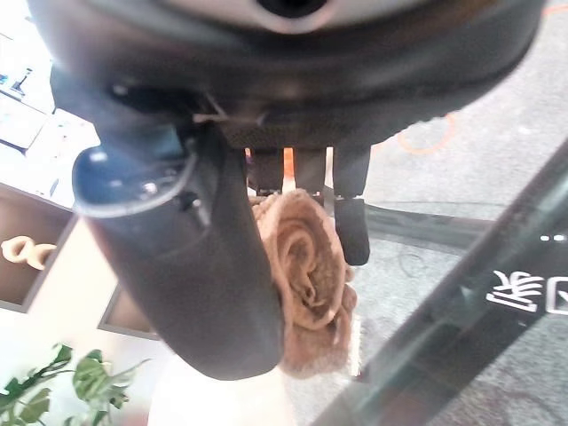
- Where along the depth axis is the point at (554, 21), counting from the camera?
- 56.4 cm
- Is the point at (89, 63) at a shallower depth than the point at (297, 204)?
- yes
- Which one is less deep in the scene, the point at (544, 31) or the point at (138, 222)?
- the point at (138, 222)
- If you measured from the camera, would the point at (204, 61) or the point at (335, 330) be closer?
- the point at (204, 61)
